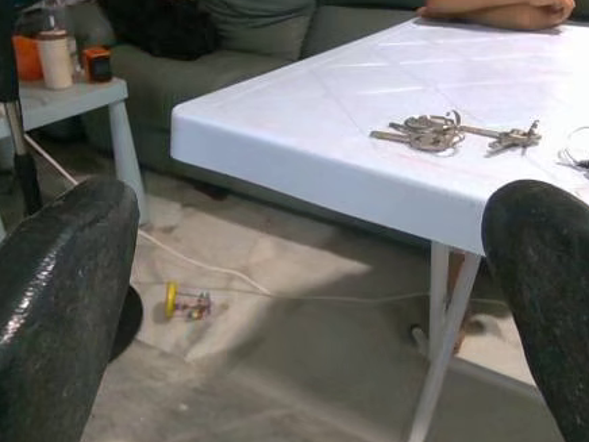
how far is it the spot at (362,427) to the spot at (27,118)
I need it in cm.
About 100.7 centimetres apart.
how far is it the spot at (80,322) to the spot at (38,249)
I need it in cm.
About 1.1 centimetres apart.
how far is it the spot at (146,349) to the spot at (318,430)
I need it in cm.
About 42.1 centimetres apart.
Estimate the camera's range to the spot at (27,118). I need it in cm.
It's roughly 126.1 centimetres from the lens.
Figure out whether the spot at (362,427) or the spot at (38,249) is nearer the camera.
That would be the spot at (38,249).
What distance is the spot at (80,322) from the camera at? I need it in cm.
I'd estimate 7.2 centimetres.
